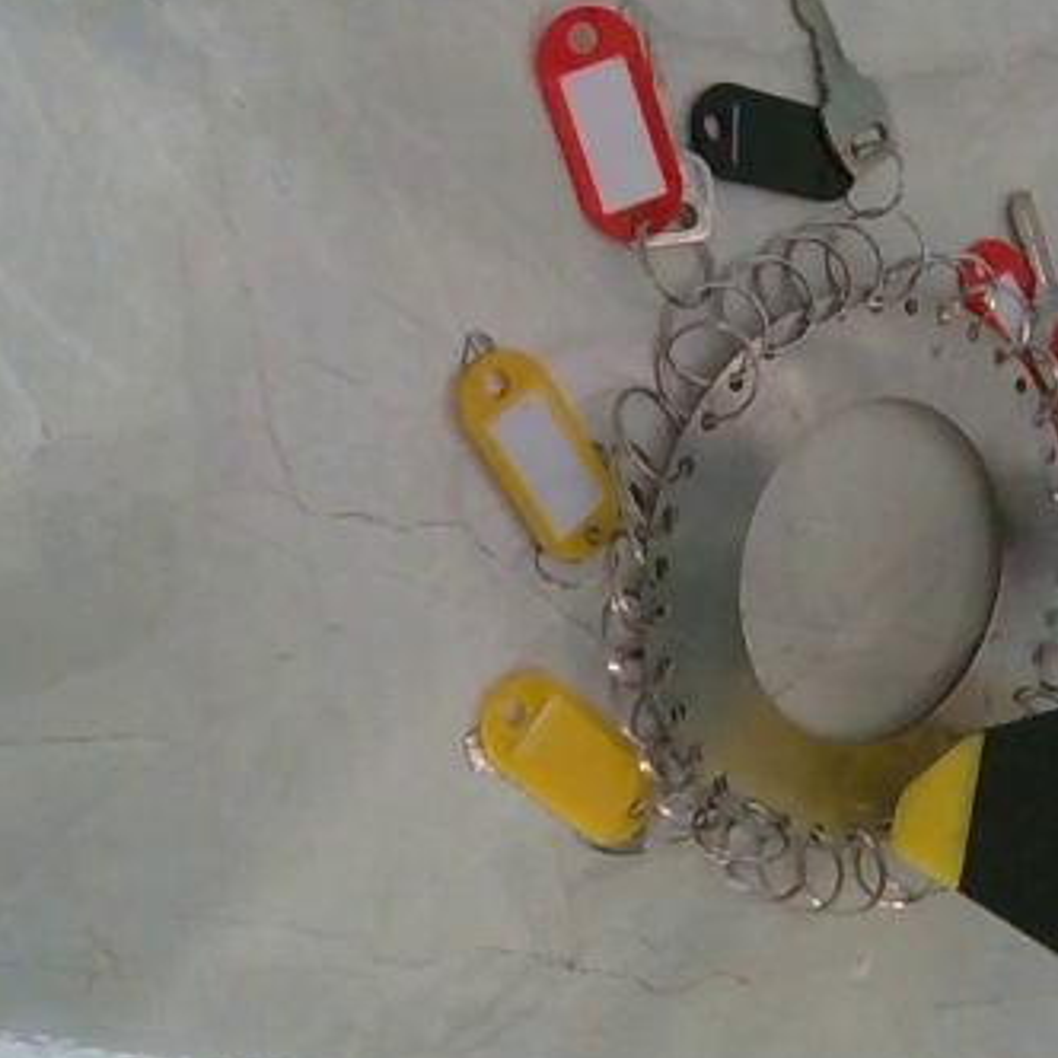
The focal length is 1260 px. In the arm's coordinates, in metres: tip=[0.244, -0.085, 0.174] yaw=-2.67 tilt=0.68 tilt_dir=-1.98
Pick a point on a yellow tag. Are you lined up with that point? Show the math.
Yellow tag: at (549, 744)
Where the gripper would land if it went straight down: (130, 661)
Error right in the image ≈ 0.084 m
Error up in the image ≈ -0.025 m
Image right, in the arm's axes = (cos(yaw), sin(yaw)) = (cos(-2.67), sin(-2.67)) = (-0.891, -0.454)
Image up, in the arm's axes = (-sin(yaw), cos(yaw)) = (0.454, -0.891)
Move = error right × image right + error up × image up = 0.084 × (-0.891, -0.454) + (-0.025) × (0.454, -0.891) = (-0.086, -0.016) m
New position = tip + move = (0.244, -0.085) + (-0.086, -0.016) = (0.158, -0.101) m
Length of the move = √((-0.086)² + (-0.016)²) = 0.087 m
Lined up (within 0.02 m)? 0.087 ≥ 0.02, so no
